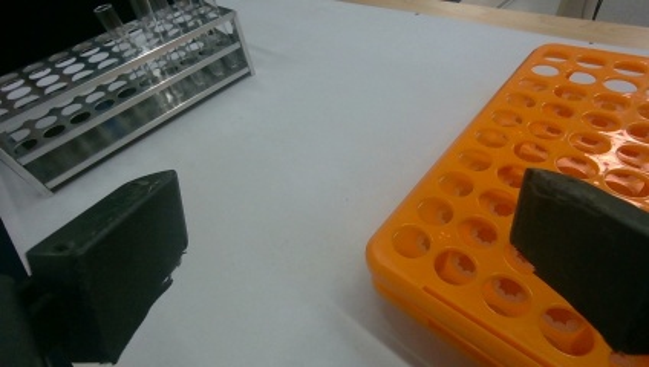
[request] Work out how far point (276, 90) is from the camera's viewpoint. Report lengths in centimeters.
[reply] approx. 36.1 centimeters
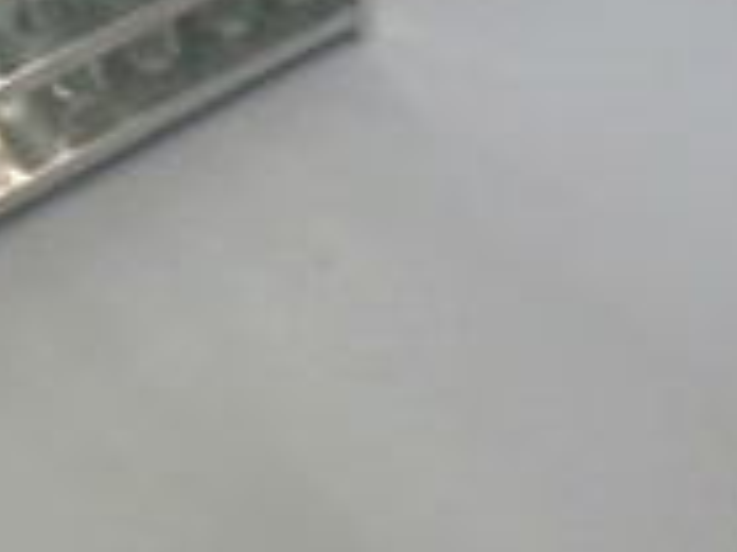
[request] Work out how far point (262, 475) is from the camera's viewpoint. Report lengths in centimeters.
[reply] approx. 23.4 centimeters
